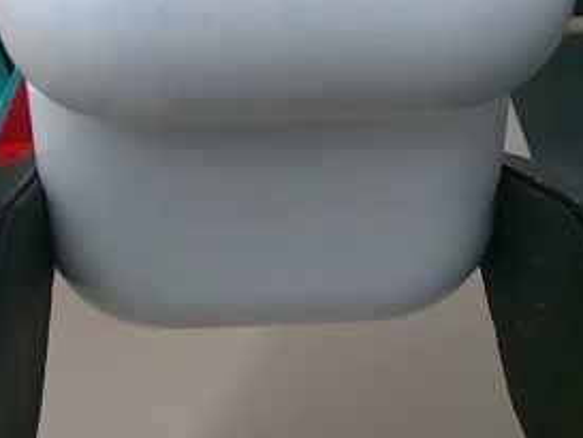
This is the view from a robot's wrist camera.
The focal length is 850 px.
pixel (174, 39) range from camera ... 6.7 cm
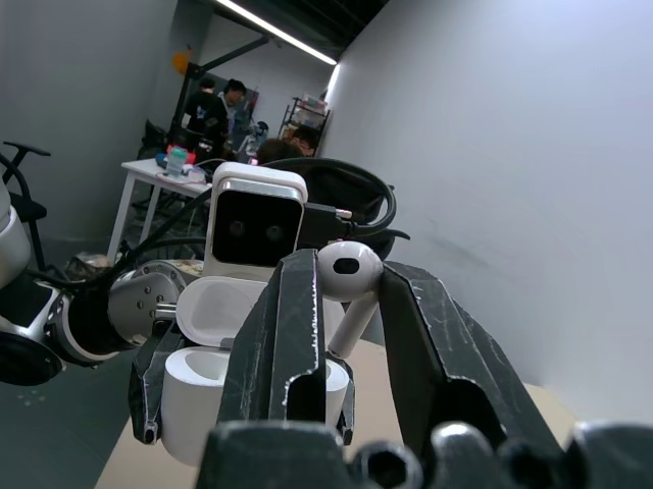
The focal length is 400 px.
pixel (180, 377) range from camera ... 11.3 cm
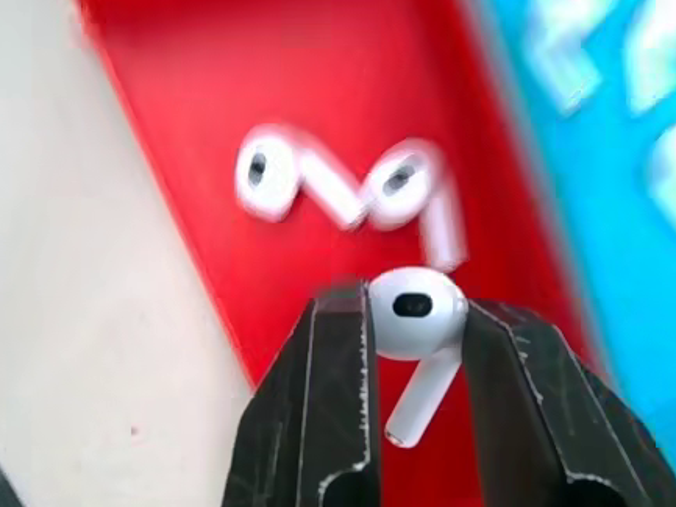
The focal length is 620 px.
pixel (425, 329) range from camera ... 9.7 cm
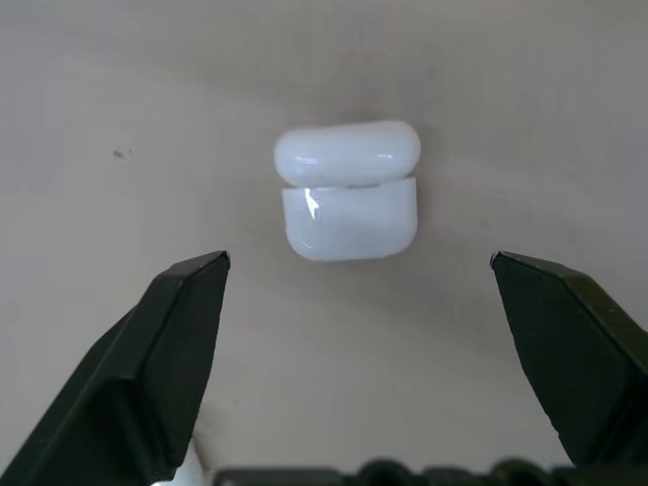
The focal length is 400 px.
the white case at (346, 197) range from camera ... 13.5 cm
